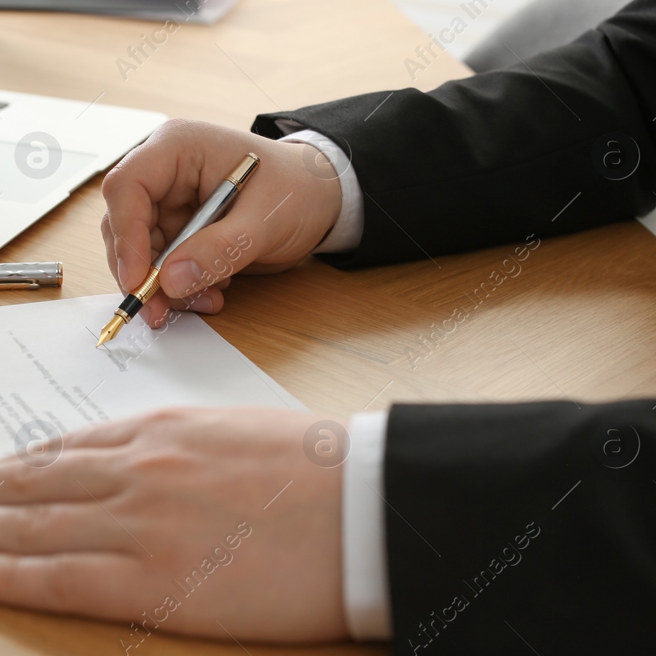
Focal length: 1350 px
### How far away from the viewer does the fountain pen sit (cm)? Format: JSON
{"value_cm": 62.3}

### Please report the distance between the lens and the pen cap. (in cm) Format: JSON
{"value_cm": 63.8}

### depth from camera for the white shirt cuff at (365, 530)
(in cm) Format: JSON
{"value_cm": 47.4}

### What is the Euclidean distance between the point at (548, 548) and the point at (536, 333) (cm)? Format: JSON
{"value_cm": 16.9}

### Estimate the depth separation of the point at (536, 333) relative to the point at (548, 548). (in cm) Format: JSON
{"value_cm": 14.9}

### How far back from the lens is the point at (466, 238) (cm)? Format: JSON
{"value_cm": 68.0}

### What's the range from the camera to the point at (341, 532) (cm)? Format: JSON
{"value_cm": 47.6}

